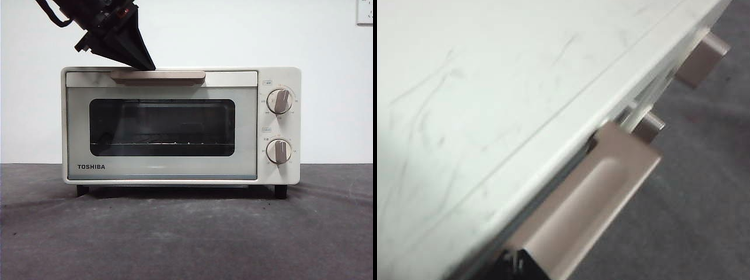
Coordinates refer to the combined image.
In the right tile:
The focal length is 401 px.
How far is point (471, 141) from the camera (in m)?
0.136
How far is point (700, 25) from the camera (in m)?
0.207
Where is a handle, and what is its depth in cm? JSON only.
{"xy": [596, 202], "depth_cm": 14.7}
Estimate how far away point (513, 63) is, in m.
0.156
